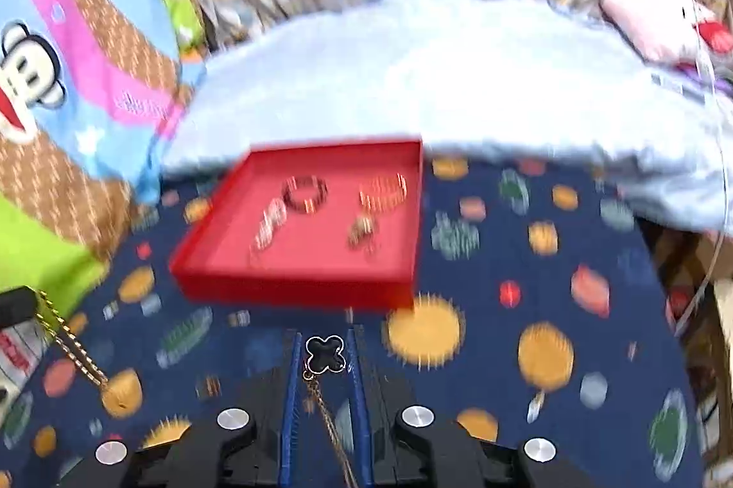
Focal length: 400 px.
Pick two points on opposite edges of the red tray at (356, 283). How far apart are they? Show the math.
Actual size: about 24.6 cm
Edge pixels: (204, 217), (418, 226)
Size in the image = sqrt((418 - 204)^2 + (226 - 217)^2) = 214 px
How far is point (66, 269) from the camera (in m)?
0.447
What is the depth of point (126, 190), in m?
0.541
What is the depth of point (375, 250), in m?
0.411
